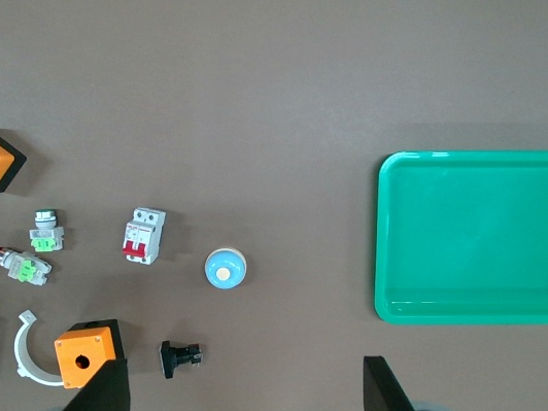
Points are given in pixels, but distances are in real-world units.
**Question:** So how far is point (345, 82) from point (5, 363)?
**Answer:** 71.3 cm.

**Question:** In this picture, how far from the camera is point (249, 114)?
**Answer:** 60.1 cm.

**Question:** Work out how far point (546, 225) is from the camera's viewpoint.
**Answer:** 61.5 cm.

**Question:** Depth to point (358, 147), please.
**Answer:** 60.6 cm.

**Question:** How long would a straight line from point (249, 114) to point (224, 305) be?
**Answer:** 30.2 cm.

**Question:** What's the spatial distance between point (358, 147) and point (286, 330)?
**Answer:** 31.1 cm.

